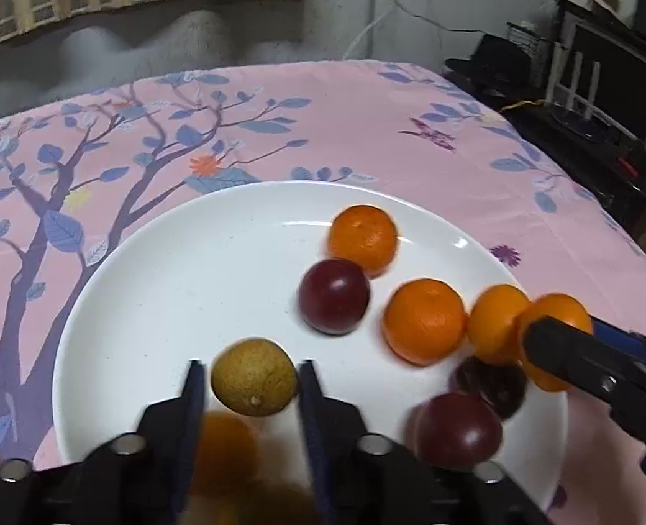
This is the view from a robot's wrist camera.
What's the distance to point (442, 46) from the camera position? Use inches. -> Around 42.1 in
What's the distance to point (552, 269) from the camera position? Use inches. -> Around 10.8 in
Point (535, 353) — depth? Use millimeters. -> Around 125 mm
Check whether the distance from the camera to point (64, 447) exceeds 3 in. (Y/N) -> Y
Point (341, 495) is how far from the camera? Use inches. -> Around 2.6 in
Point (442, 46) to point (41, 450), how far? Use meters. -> Around 1.347 m
